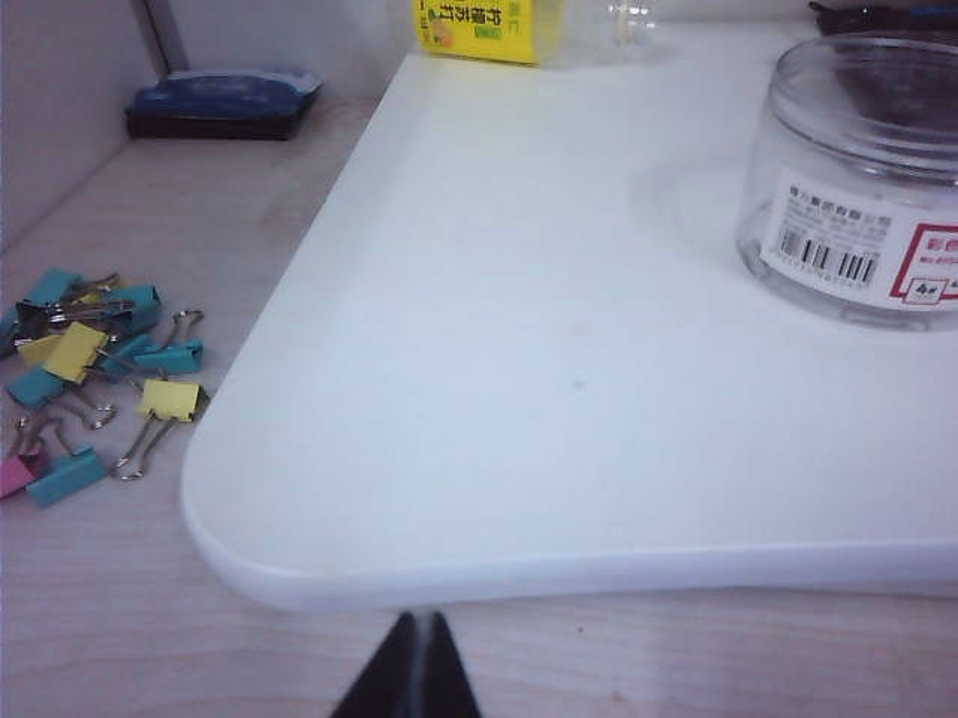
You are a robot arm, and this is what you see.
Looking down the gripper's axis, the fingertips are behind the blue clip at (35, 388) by 18.5 cm.
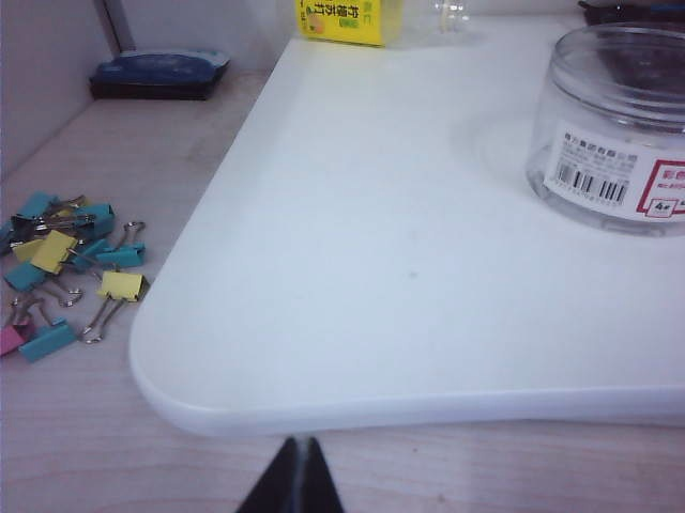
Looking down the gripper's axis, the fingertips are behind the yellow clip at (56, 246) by 20.3 cm.
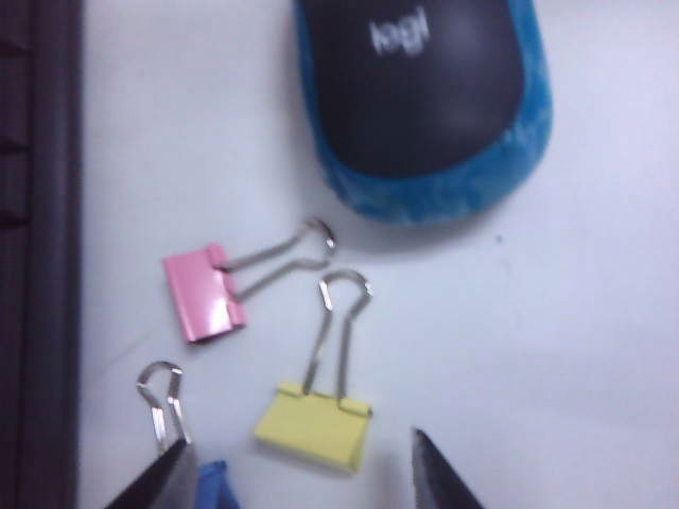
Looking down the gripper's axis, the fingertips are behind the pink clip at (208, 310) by 4.6 cm.
